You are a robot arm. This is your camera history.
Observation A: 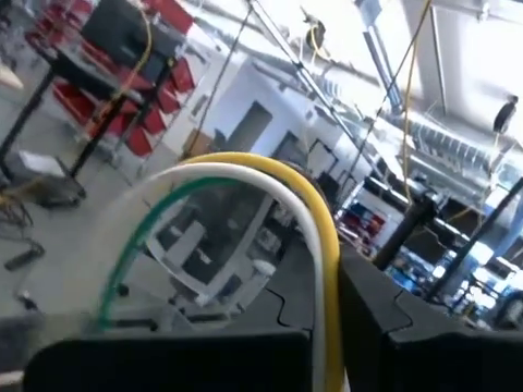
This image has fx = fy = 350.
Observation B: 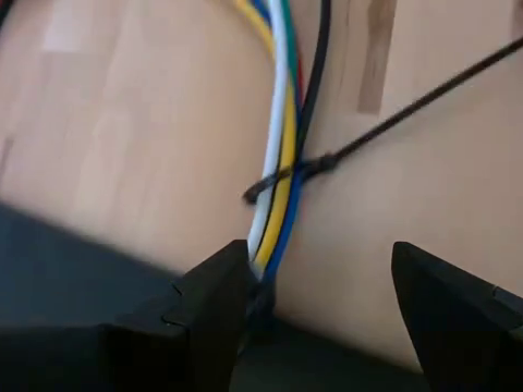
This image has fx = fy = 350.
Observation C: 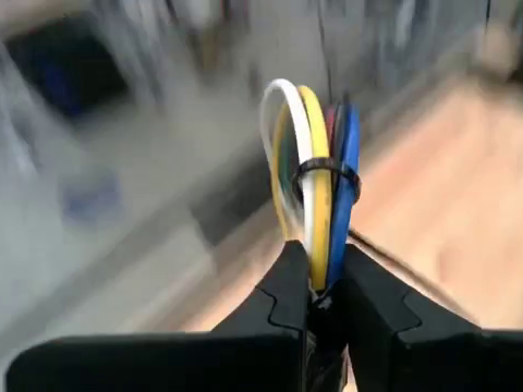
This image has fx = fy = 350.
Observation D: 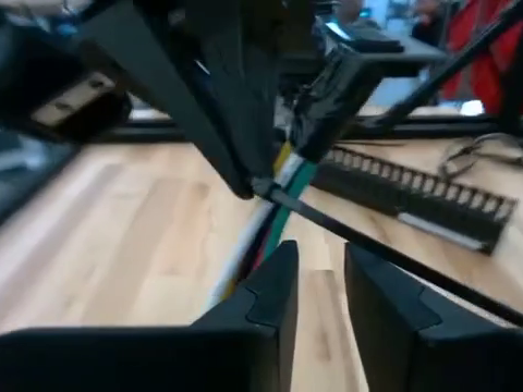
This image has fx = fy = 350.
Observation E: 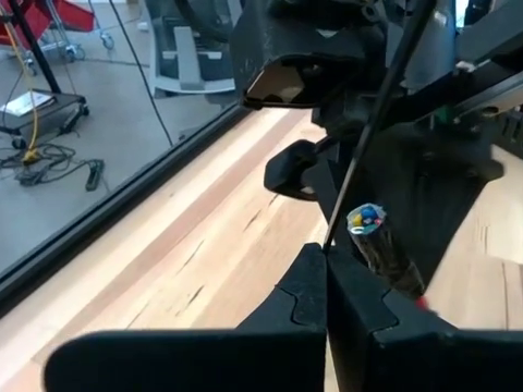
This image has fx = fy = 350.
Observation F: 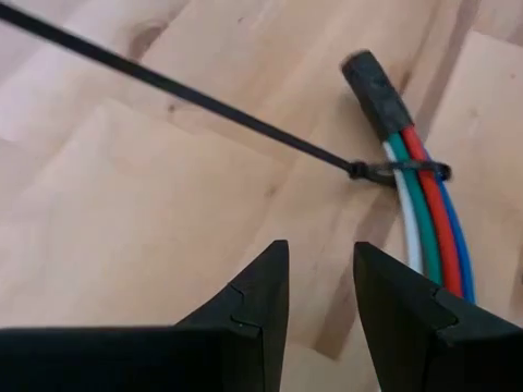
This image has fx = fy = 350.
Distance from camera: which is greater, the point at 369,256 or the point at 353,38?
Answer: the point at 353,38
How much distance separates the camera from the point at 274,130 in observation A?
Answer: roughly 14.3 ft
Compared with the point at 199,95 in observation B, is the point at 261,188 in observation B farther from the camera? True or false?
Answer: false
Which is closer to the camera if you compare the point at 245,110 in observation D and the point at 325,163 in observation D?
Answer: the point at 245,110 in observation D
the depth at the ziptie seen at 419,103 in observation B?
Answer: roughly 0.4 ft
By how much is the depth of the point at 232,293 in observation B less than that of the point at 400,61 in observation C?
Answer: 6.6 ft
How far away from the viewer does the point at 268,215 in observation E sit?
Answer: roughly 1.1 ft
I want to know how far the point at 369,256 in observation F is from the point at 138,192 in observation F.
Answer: roughly 0.3 ft
